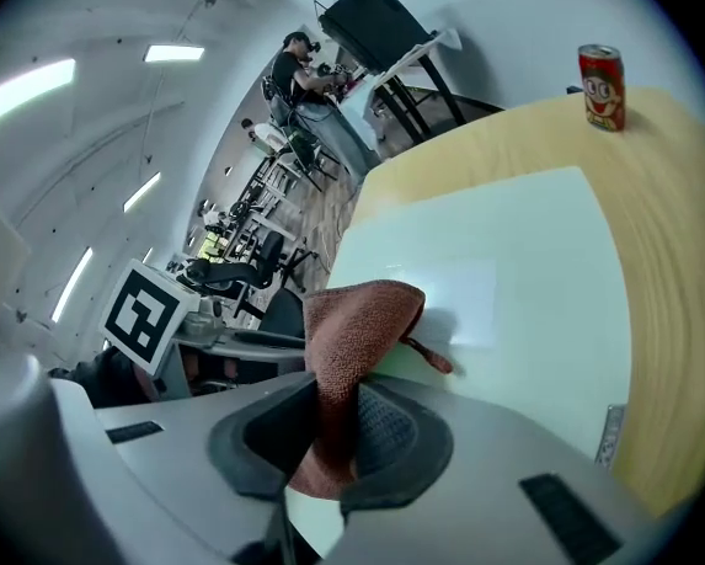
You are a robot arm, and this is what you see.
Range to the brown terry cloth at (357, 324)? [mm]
101 millimetres

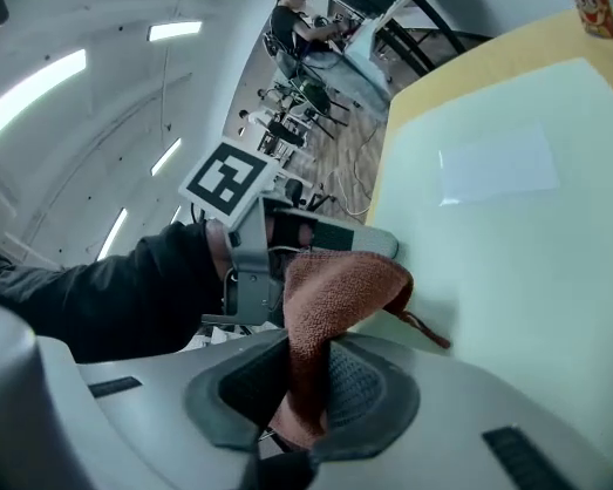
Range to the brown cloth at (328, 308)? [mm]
95 millimetres

